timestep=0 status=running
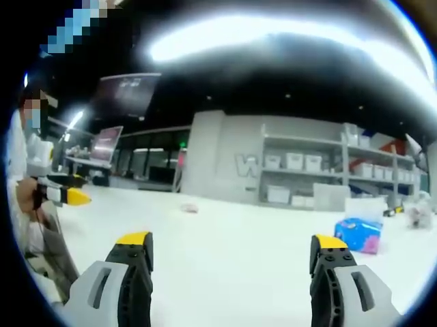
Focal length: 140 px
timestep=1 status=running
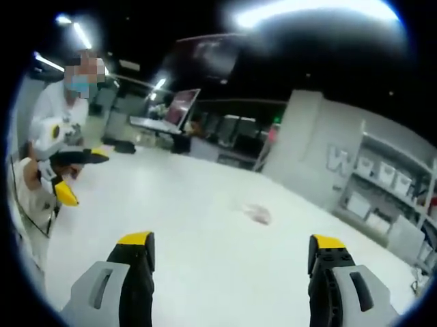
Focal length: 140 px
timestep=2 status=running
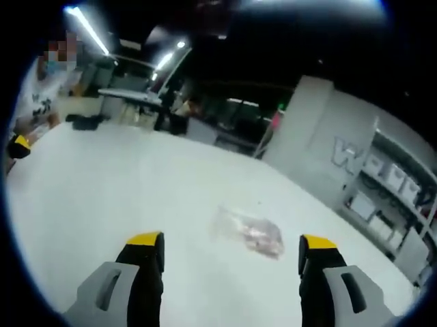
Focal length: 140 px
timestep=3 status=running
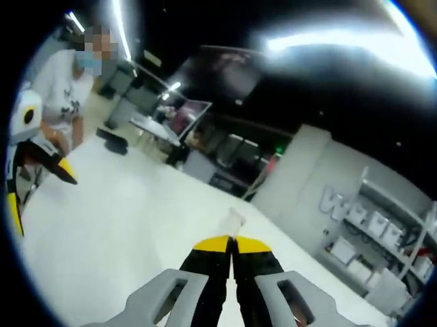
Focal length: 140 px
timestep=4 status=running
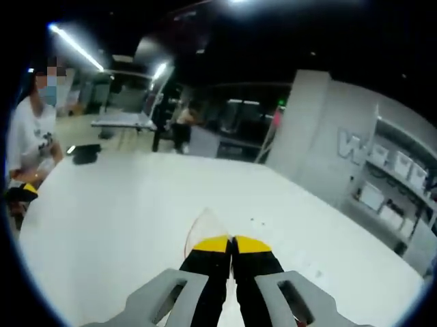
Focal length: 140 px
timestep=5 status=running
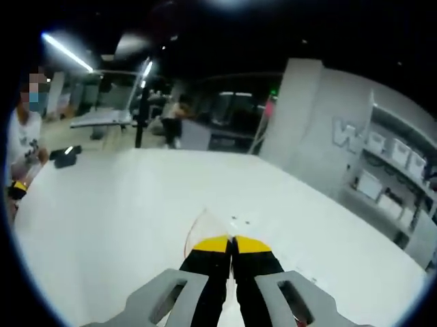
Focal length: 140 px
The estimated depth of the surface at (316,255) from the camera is 0.8 ft.
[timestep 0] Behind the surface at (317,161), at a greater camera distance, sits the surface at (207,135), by 3.5 ft.
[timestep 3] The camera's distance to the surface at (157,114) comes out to 11.4 ft.
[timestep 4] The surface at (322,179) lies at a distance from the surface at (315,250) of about 7.1 ft.
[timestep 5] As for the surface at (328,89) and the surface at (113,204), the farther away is the surface at (328,89).
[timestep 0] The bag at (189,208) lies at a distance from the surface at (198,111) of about 10.5 ft.
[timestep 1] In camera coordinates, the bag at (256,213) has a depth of 1.4 ft.
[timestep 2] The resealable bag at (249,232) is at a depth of 0.8 ft.
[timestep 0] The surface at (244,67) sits 6.6 ft from the camera.
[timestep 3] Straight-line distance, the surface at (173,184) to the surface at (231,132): 12.0 ft.
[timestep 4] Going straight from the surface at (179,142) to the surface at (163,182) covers 8.6 ft.
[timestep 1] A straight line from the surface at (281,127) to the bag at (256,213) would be 8.9 ft long.
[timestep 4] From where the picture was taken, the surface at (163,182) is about 1.3 ft away.
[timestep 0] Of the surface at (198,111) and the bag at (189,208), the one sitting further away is the surface at (198,111).
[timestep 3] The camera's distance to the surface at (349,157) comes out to 6.7 ft.
